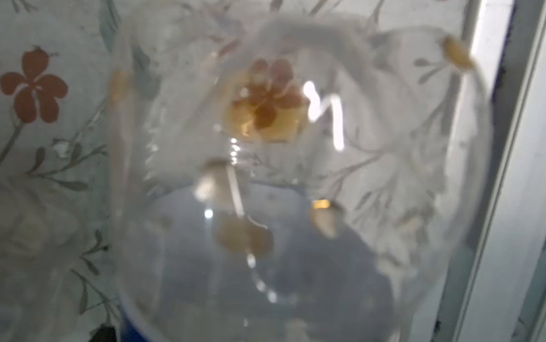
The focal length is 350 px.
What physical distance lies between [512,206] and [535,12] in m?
0.06

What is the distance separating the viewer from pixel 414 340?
14.9cm

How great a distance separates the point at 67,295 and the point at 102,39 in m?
0.08

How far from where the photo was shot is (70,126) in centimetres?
9.5

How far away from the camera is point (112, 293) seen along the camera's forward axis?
115mm

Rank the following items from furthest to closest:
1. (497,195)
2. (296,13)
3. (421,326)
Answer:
(421,326) → (497,195) → (296,13)

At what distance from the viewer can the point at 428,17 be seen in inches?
3.88

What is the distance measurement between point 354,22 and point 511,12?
0.04m

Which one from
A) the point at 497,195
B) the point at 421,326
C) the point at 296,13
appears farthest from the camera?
the point at 421,326

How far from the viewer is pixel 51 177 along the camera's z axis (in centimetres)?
9.9

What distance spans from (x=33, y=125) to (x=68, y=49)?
0.079 ft

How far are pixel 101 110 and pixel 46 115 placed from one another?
1.6 cm

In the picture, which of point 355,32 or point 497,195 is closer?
point 355,32

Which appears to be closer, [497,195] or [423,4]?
[423,4]

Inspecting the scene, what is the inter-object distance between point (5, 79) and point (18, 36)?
0.01 m

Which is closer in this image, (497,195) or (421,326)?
(497,195)

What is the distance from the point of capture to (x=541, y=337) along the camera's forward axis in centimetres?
15.2

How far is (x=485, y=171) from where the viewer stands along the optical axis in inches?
4.75

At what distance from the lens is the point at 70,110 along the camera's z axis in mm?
93

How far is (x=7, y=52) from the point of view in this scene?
85 mm

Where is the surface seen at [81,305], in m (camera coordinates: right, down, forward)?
(-0.067, 0.043, 0.116)

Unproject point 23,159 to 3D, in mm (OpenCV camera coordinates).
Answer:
(-76, -3, 96)

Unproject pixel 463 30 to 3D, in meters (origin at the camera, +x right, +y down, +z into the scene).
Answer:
(0.052, -0.037, 0.101)
